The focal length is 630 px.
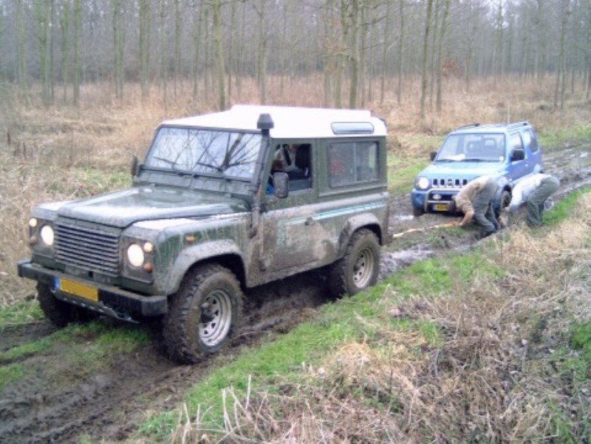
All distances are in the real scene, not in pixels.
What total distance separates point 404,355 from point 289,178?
229 cm

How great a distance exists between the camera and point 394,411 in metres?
5.13

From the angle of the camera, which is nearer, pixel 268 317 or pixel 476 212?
pixel 268 317

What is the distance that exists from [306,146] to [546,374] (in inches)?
133

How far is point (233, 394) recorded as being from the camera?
4680 mm

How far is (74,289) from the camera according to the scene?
18.3 ft

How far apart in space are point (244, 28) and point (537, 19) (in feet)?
59.5

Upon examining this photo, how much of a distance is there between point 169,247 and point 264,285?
8.29ft

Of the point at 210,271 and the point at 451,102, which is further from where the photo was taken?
the point at 451,102

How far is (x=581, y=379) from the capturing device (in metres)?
5.98

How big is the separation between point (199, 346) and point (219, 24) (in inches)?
471

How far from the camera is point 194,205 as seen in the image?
235 inches

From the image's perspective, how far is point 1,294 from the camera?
7121 mm

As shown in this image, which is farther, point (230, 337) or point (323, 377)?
point (230, 337)

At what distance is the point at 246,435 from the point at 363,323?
2171 mm

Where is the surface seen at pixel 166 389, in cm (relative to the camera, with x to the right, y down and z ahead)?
(-108, 141, 527)

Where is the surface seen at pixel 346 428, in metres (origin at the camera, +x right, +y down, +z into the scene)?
(0.38, 1.54, 4.68)

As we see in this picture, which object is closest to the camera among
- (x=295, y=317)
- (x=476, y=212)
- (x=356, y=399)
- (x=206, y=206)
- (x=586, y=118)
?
(x=356, y=399)

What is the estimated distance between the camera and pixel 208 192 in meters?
6.46

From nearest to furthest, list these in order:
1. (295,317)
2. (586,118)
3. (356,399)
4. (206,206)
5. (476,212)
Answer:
1. (356,399)
2. (206,206)
3. (295,317)
4. (476,212)
5. (586,118)

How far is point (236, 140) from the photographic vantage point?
21.6 feet

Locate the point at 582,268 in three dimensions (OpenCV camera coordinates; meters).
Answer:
(3.61, 0.59, 7.88)

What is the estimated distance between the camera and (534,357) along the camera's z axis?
6.27 meters
